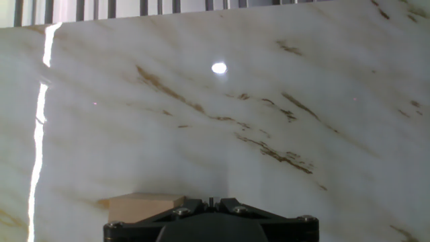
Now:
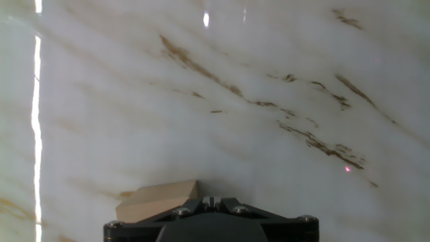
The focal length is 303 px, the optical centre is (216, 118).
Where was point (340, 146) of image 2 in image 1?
[290, 153]
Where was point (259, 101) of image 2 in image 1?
[218, 117]
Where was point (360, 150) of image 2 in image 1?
[307, 156]
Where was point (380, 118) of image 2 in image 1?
[323, 128]
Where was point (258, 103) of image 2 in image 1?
[218, 118]
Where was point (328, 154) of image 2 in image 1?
[280, 160]
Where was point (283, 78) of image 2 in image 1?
[238, 96]
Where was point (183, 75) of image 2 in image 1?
[155, 97]
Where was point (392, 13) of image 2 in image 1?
[327, 41]
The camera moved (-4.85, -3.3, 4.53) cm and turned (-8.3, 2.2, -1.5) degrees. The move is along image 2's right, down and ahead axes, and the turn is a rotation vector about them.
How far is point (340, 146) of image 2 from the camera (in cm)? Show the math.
Match in image 1: (290, 153)
Lens distortion: small
Corrected for the turn = (290, 153) rotated by (8.3, -2.2, 1.5) degrees = (277, 111)
Parallax in x = 277 - 340 = -63 px
Pixels from centre = 277 - 216 = 61 px
Depth = (focal length * move right - pixels from centre * move ahead) / parallax = (303 * (-4.85) - 61 * 4.53) / (-63) = (-1469.55 - 276.33) / (-63) = -1745.88 / (-63) = 27.7 cm
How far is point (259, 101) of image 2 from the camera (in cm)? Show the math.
Match in image 1: (218, 117)
Lens distortion: small
Corrected for the turn = (218, 117) rotated by (8.3, -2.2, 1.5) degrees = (207, 73)
Parallax in x = 207 - 259 = -52 px
Pixels from centre = 207 - 216 = -9 px
Depth = (focal length * move right - pixels from centre * move ahead) / parallax = (303 * (-4.85) - (-9) * 4.53) / (-52) = (-1469.55 - (-40.77)) / (-52) = -1428.78 / (-52) = 27.5 cm
